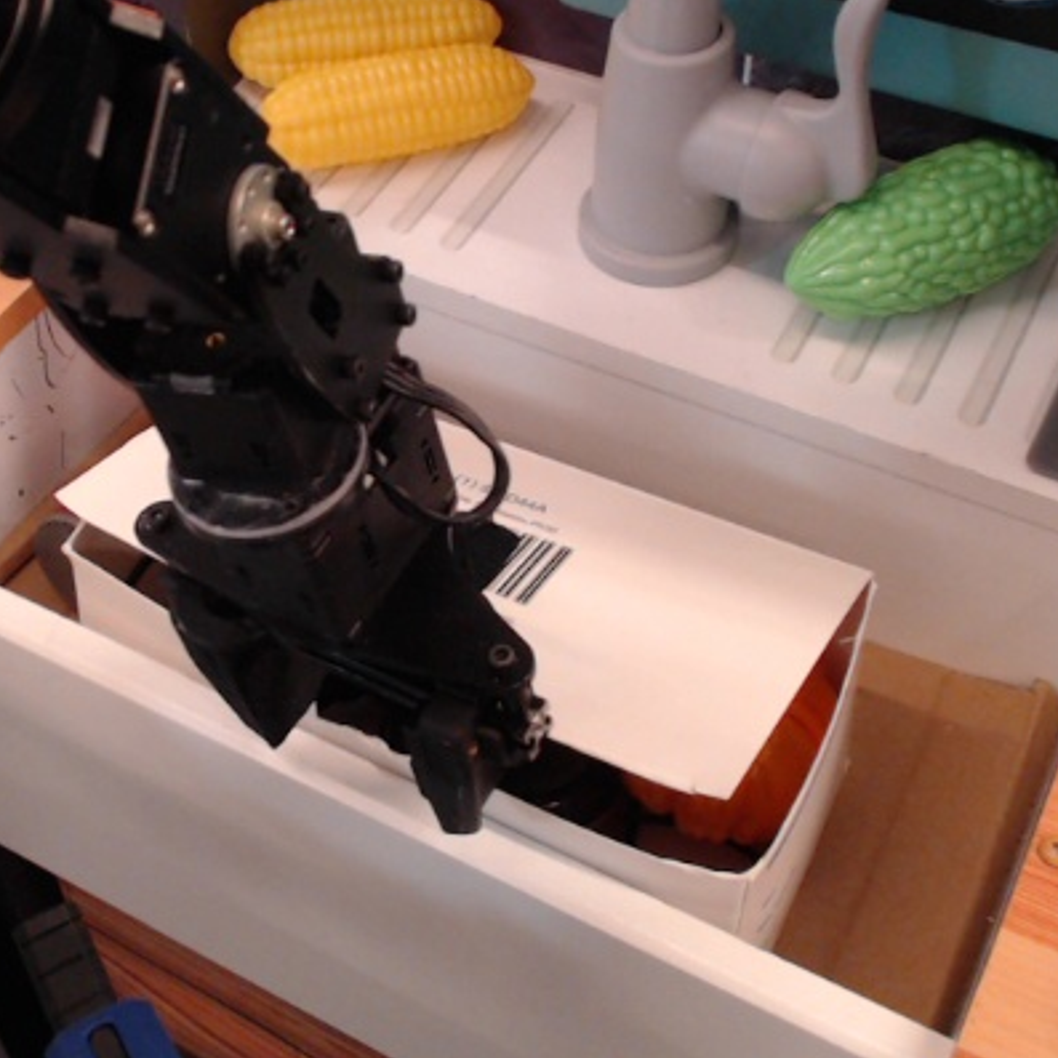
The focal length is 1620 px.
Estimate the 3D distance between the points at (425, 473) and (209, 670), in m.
0.080
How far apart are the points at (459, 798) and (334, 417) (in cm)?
10.4
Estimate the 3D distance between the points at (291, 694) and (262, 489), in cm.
11.3
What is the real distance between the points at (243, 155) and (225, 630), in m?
0.144
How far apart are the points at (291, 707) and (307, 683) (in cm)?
0.7
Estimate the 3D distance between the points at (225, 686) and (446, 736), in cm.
7.1
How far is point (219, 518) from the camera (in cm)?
30.8
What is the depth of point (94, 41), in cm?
22.8
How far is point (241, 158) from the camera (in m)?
0.259
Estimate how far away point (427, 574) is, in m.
0.346
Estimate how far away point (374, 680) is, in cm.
35.6
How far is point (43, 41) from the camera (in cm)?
19.4
